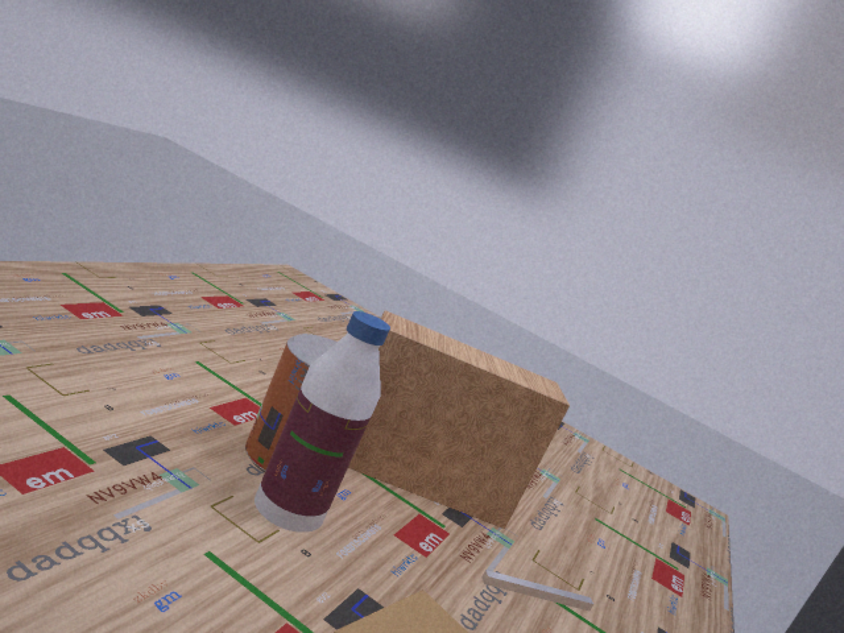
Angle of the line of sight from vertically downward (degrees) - 77 deg
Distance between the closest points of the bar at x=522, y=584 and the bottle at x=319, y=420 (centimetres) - 14.0 cm
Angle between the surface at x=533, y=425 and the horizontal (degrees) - 90 deg
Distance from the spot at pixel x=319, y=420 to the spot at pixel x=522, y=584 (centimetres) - 22.8 cm
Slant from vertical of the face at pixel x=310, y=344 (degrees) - 90 deg
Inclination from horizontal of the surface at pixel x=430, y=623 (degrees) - 0 deg
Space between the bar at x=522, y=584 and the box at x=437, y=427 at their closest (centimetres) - 8.5 cm
